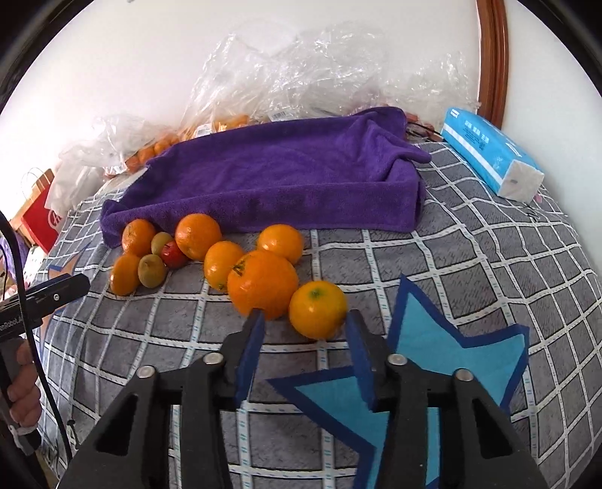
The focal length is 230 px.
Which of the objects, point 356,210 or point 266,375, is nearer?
point 266,375

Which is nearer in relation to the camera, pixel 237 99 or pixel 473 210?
pixel 473 210

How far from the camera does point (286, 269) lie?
135 millimetres

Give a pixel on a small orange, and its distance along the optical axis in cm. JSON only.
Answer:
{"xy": [317, 309], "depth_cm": 11.4}

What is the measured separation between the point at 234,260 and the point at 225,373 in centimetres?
9.3

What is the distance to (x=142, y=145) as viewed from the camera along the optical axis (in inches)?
14.18

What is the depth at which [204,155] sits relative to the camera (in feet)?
1.055

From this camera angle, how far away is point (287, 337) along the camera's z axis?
132 millimetres

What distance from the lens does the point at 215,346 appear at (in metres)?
0.130

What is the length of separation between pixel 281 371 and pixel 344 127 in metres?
0.321

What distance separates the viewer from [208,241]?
0.167 metres

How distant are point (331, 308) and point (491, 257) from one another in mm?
144

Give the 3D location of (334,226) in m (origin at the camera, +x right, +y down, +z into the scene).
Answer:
(0.024, -0.024, 0.186)

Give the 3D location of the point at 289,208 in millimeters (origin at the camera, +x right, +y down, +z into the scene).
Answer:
(-13, -38, 181)

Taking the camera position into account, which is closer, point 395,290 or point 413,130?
point 395,290

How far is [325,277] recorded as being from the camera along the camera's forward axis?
0.160 m

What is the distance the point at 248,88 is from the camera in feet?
1.135

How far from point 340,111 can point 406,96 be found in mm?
148
